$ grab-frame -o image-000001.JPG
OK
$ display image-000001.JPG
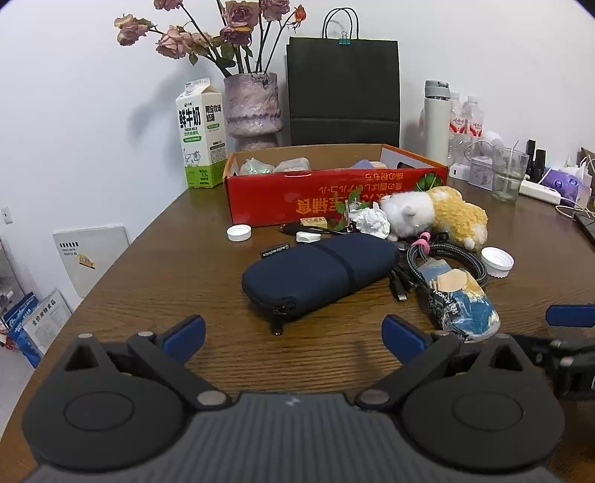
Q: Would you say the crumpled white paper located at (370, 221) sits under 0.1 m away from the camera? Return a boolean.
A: false
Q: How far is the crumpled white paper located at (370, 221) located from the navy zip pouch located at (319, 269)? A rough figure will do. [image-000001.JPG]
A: Measured point to point, the crumpled white paper located at (370, 221) and the navy zip pouch located at (319, 269) are 0.11 m apart.
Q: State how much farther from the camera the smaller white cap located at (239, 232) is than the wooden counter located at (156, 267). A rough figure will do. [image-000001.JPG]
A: The extra depth of the smaller white cap located at (239, 232) over the wooden counter located at (156, 267) is 0.04 m.
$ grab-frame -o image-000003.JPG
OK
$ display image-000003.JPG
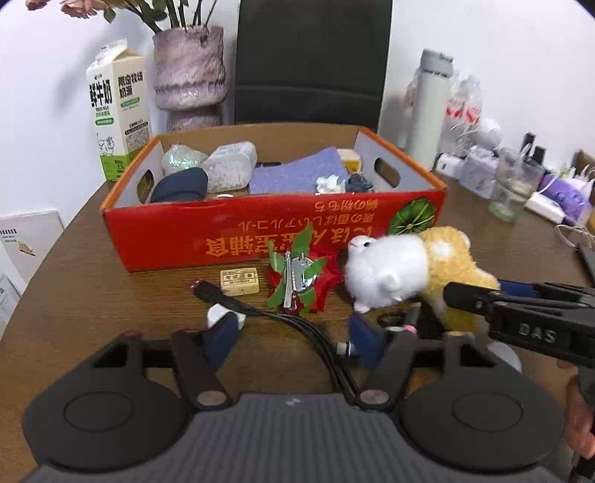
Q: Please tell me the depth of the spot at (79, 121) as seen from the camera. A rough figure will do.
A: From the viewpoint of this photo, the spot at (79, 121) is 0.46 m away.
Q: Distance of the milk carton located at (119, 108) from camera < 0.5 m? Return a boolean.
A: true
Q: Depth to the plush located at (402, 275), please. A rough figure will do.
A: In this image, the depth of the plush located at (402, 275) is roughly 0.19 m.
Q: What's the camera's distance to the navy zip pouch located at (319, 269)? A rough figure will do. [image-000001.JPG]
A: The estimated depth of the navy zip pouch located at (319, 269) from the camera is 0.21 m.
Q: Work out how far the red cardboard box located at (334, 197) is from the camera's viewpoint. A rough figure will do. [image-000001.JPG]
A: Measured from the camera, the red cardboard box located at (334, 197) is 0.36 m away.
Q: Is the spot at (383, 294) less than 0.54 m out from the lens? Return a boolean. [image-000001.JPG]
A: true
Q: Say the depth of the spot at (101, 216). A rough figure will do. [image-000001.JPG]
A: The spot at (101, 216) has a depth from the camera of 0.79 m.
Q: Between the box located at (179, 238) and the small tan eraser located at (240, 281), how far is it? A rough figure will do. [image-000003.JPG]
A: Taking depth into account, the small tan eraser located at (240, 281) and the box located at (179, 238) are 0.06 m apart.
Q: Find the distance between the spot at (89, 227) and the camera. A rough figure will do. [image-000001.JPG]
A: In camera coordinates, the spot at (89, 227) has a depth of 0.81 m.
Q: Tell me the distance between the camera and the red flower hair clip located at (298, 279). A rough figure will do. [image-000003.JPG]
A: The depth of the red flower hair clip located at (298, 279) is 0.20 m.
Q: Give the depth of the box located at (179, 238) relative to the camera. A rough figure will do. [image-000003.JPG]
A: The z-distance from the camera to the box located at (179, 238) is 0.22 m.
